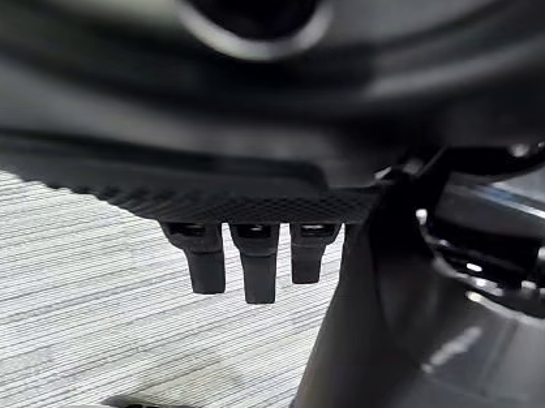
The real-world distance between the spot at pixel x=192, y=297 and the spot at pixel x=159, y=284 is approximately 52 mm.
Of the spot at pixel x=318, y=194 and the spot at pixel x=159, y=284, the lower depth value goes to the spot at pixel x=318, y=194.
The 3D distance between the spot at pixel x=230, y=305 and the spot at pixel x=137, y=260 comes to 156 mm.
